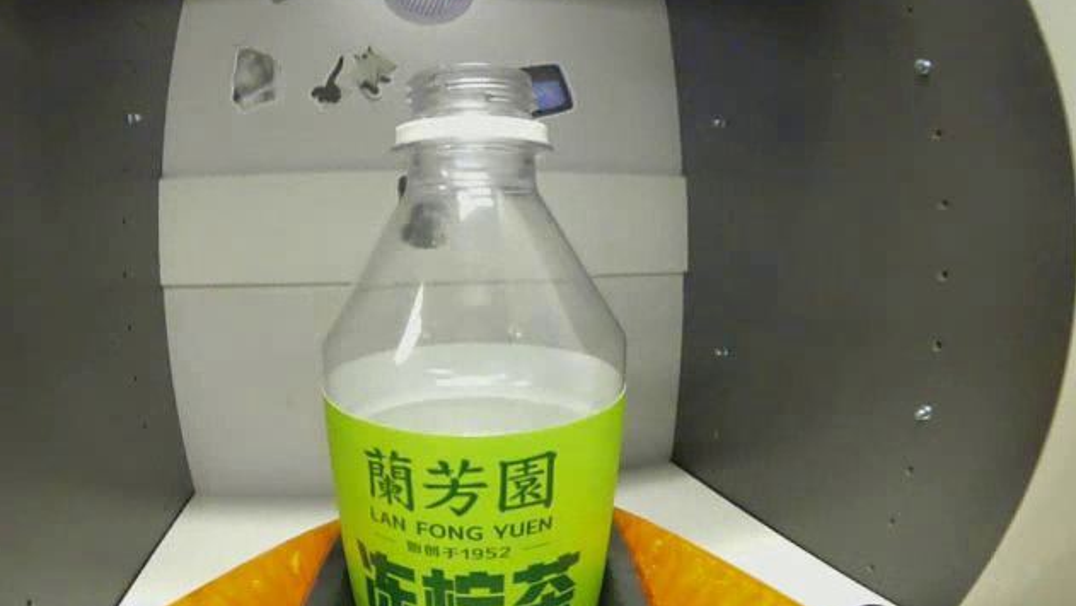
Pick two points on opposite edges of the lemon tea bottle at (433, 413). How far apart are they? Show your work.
True size ~ 5.5 cm
Opposite edges: (326, 413), (621, 413)
Size in the image = 621 - 326 = 295 px
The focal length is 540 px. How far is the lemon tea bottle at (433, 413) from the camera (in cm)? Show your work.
Distance from the camera = focal length * true size / size in the image = 540 * 5.5 / 295 = 10.1 cm
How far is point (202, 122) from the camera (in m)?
0.309
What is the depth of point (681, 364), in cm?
35.2
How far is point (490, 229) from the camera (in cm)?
10.5
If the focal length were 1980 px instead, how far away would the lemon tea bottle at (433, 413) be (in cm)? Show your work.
Distance from the camera = focal length * true size / size in the image = 1980 * 5.5 / 295 = 36.9 cm
